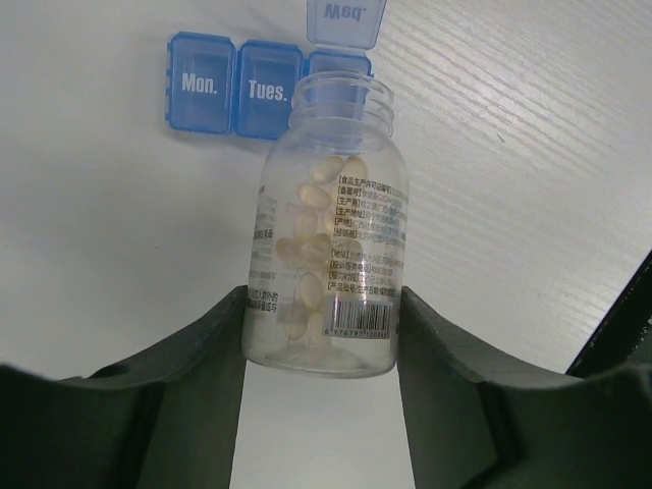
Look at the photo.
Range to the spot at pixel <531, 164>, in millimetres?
Approx. 196 mm
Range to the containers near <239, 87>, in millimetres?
Approx. 166 mm
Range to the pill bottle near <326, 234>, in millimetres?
Approx. 113 mm
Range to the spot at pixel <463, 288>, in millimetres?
Approx. 209 mm
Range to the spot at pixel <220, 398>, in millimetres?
Approx. 104 mm
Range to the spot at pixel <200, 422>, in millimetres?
Approx. 89 mm
